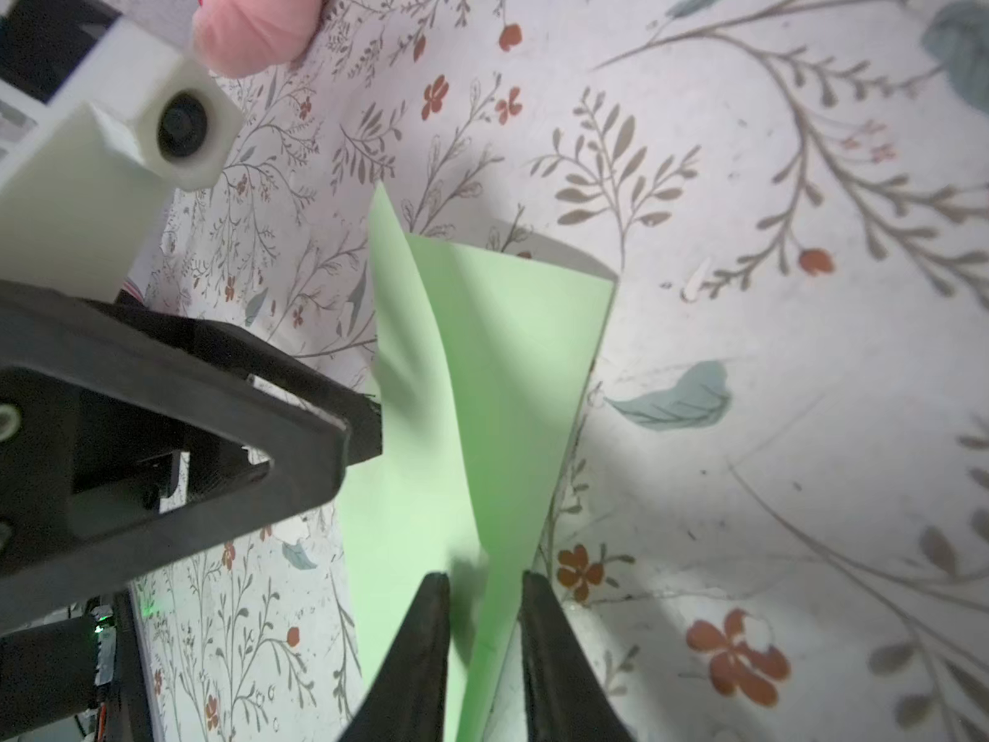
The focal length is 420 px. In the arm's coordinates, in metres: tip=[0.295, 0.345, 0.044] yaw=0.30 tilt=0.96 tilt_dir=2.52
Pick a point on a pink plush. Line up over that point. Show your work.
Pink plush: at (248, 34)
Going straight down, the gripper lands at: (481, 597)
Offset right in the image ≈ -0.155 m
Offset up in the image ≈ 0.251 m
Image right, in the arm's axes = (cos(yaw), sin(yaw)) = (cos(0.30), sin(0.30)) = (0.955, 0.296)
Image up, in the arm's axes = (-sin(yaw), cos(yaw)) = (-0.296, 0.955)
Move = offset right × image right + offset up × image up = -0.155 × (0.955, 0.296) + 0.251 × (-0.296, 0.955) = (-0.222, 0.194) m
New position = tip + move = (0.295, 0.345) + (-0.222, 0.194) = (0.073, 0.539) m
Length of the move = √((-0.222)² + 0.194²) = 0.295 m
Already lined up (within 0.02 m)? 0.295 ≥ 0.02, so no
